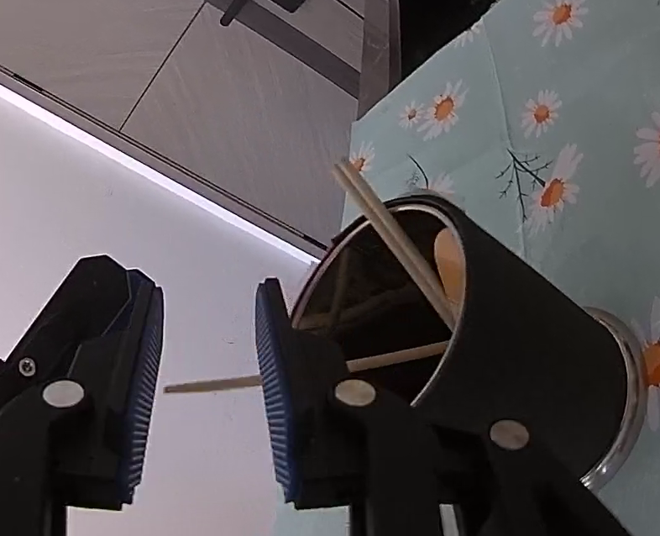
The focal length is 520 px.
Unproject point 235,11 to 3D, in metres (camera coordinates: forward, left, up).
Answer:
(0.998, 0.188, 0.549)

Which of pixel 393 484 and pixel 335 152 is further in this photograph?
pixel 335 152

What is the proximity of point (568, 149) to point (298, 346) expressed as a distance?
0.320 m

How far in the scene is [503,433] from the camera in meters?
0.080

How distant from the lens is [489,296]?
0.164m

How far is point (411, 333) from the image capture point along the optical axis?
24.2 centimetres

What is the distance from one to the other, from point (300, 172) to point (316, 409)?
1.490 m

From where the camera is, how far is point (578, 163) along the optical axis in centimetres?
33.3

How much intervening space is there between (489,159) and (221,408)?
53.10 inches

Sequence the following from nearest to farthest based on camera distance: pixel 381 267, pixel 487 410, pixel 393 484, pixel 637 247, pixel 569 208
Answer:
pixel 393 484 → pixel 487 410 → pixel 381 267 → pixel 637 247 → pixel 569 208

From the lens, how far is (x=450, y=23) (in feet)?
2.472

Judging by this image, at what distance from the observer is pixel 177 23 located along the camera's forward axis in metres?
1.097

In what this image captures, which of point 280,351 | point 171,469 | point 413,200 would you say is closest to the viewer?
point 280,351

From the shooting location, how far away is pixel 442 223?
7.58 inches

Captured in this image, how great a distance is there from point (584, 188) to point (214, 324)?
1.432 metres

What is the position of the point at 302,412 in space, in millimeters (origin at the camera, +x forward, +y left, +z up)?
(83, 4, -24)

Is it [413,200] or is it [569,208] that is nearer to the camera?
[413,200]

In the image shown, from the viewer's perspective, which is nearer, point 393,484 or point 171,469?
point 393,484

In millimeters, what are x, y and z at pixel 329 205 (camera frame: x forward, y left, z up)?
(1659, 1, 200)

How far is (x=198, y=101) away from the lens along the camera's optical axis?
4.328 feet

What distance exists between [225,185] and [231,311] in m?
0.415

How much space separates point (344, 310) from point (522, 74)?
0.985ft

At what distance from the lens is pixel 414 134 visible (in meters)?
0.520
